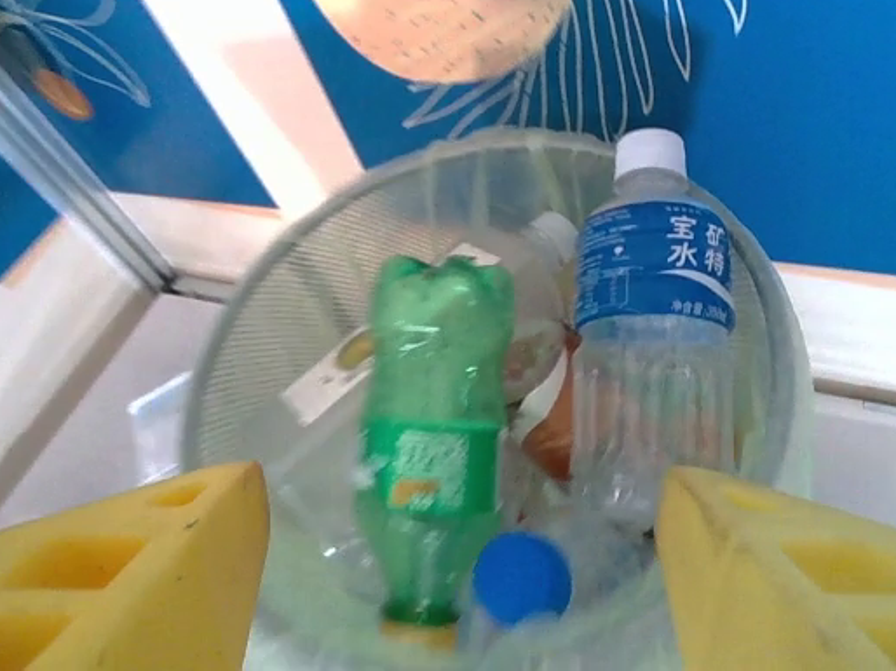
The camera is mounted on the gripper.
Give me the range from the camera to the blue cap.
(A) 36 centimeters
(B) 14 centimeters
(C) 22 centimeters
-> C
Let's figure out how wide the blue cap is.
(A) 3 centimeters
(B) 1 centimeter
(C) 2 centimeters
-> A
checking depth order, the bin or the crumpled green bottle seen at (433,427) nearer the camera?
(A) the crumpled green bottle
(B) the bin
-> A
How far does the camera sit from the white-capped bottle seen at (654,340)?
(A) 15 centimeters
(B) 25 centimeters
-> B
